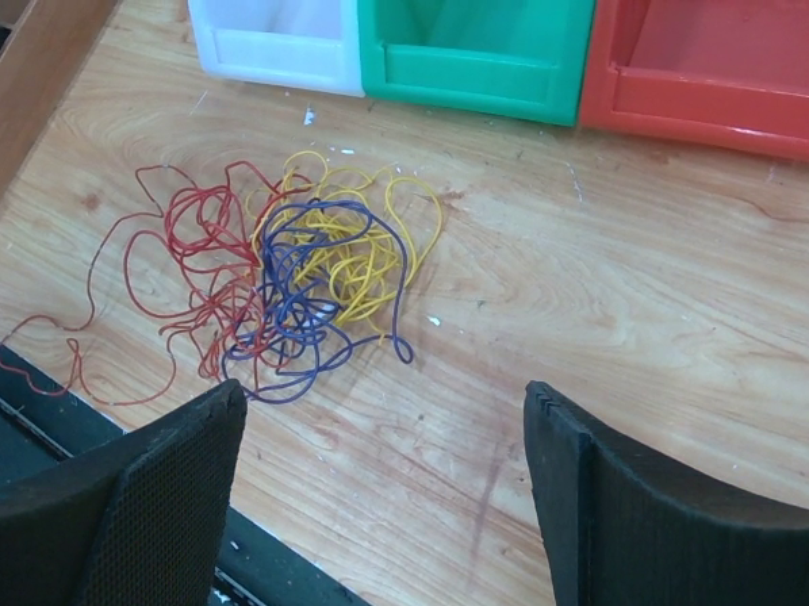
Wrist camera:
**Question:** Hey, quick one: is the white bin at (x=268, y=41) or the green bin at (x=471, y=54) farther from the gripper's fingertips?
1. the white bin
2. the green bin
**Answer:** 1.

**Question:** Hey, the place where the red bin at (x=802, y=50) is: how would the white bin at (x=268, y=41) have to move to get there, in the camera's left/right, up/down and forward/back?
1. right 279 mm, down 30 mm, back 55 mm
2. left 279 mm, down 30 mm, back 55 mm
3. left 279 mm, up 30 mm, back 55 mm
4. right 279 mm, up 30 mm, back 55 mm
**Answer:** 1.

